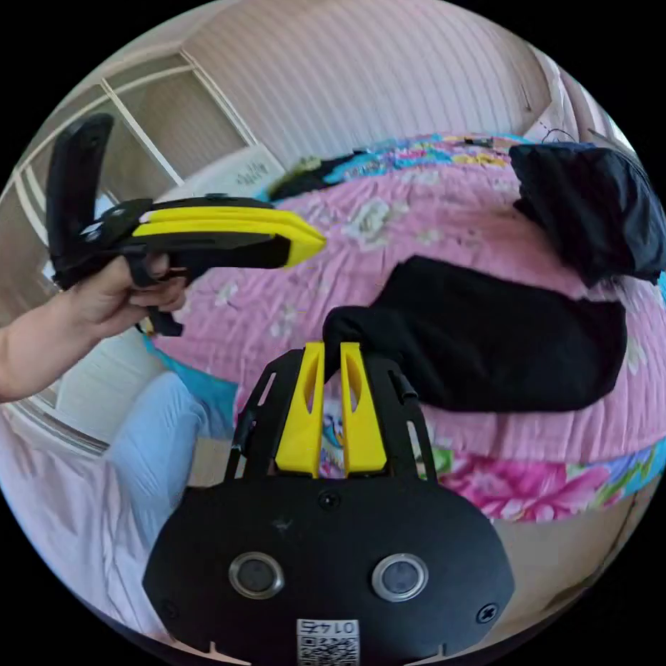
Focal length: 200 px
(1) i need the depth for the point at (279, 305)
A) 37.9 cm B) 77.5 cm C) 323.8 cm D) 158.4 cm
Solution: A)
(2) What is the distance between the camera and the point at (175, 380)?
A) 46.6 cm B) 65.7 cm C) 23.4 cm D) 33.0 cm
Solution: A)
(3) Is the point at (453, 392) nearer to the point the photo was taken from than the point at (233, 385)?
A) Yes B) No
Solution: A)
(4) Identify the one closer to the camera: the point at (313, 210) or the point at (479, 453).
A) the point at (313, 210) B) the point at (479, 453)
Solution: B)
